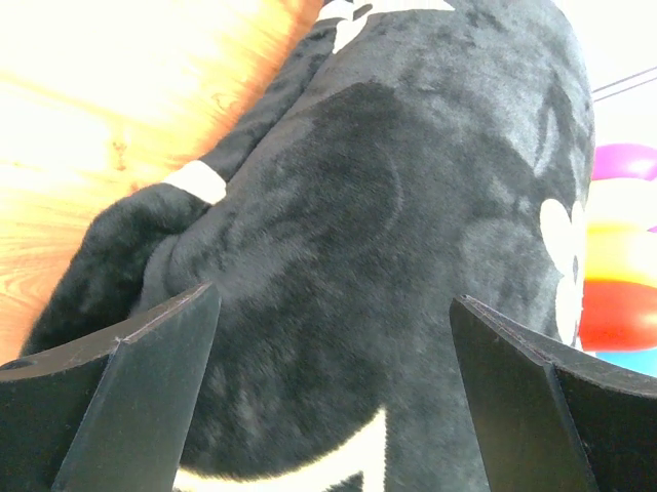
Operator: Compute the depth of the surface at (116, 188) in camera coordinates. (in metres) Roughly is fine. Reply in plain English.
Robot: The depth of the surface at (116, 188) is 0.31 metres.
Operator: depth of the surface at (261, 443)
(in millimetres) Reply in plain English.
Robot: From the lens, the surface at (261, 443) is about 176 millimetres away.
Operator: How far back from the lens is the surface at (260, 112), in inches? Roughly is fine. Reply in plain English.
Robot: Looking through the camera, the surface at (260, 112) is about 12 inches away.
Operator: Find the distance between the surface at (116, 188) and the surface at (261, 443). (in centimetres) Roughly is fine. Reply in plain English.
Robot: A string stretched from the surface at (116, 188) to the surface at (261, 443) would measure 24 centimetres.
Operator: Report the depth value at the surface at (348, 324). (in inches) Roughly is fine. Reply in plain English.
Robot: In camera coordinates, the surface at (348, 324) has a depth of 8 inches.
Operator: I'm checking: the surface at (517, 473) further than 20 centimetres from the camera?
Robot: No
